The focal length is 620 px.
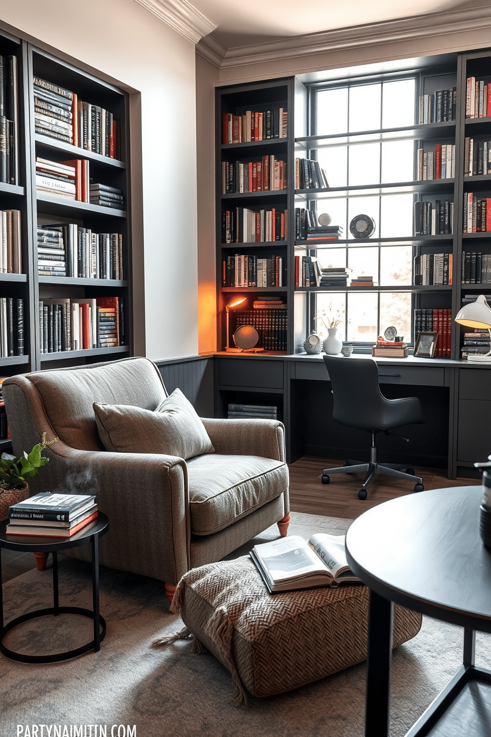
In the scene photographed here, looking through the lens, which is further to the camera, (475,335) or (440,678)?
(475,335)

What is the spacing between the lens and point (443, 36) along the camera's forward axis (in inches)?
159

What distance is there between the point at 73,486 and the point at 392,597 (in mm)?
1458

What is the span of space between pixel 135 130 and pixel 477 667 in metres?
3.27

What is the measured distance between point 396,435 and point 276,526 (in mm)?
1224

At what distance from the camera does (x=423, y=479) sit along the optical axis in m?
4.09

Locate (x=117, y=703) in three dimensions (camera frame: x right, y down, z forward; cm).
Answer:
(-36, 93, 171)

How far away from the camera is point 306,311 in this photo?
485 cm

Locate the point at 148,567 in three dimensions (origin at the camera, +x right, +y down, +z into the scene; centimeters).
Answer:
(-36, 73, 226)

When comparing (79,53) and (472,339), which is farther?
(472,339)

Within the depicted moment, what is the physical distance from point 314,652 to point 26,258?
7.17ft

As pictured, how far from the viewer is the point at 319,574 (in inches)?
72.6

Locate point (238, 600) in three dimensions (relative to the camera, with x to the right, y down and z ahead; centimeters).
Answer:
(-2, 68, 180)

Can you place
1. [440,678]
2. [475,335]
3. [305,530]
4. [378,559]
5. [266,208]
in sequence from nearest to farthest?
[378,559], [440,678], [305,530], [475,335], [266,208]

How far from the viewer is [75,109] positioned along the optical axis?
129 inches

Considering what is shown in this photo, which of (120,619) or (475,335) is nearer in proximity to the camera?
(120,619)

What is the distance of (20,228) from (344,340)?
264cm

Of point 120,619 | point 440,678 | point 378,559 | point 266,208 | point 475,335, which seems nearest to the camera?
point 378,559

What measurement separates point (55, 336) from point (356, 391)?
1.78m

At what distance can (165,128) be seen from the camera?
13.0ft

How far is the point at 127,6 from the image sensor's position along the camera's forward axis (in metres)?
3.55

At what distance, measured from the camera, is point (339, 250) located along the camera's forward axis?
15.5 ft

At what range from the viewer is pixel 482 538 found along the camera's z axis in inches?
59.4
